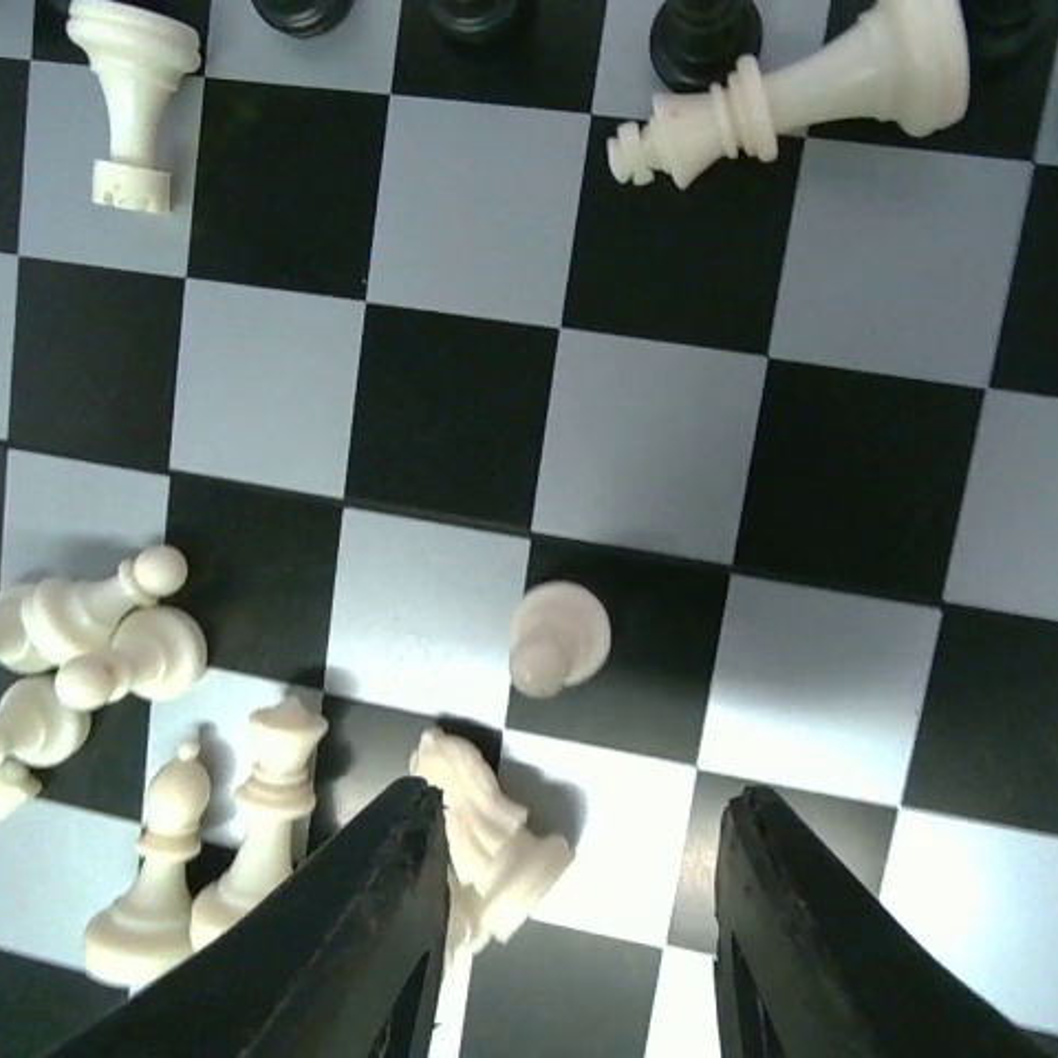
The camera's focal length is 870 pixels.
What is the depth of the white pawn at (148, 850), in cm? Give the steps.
Actual span ≈ 3.3 cm
Edge pixels: (132, 985), (159, 769)
Apparent span = √((159 - 132)² + (985 - 769)²) = 218 px
Depth = focal length × actual span / apparent span = 870 × 3.3 / 218 = 13.2 cm
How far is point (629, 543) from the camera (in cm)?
13.4
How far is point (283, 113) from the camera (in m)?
0.135
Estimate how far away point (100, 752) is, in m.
0.153
